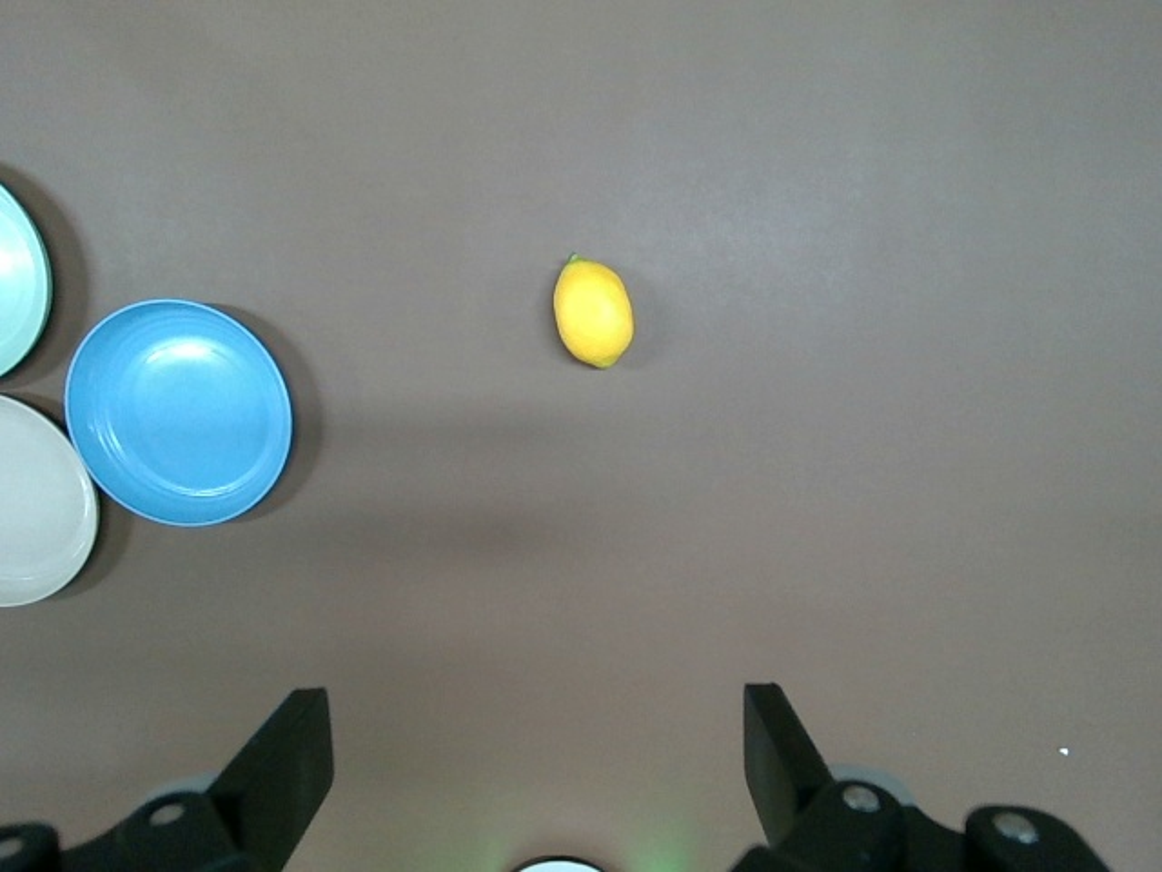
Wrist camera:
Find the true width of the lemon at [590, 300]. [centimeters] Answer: I'd say 6.0 centimeters.
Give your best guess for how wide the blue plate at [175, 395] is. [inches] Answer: 7.8 inches
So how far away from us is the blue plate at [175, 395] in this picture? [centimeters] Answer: It's about 61.6 centimeters away.
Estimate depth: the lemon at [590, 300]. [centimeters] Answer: Estimated at 53.6 centimeters.
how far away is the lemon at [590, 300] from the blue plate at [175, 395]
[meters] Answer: I get 0.381 meters.
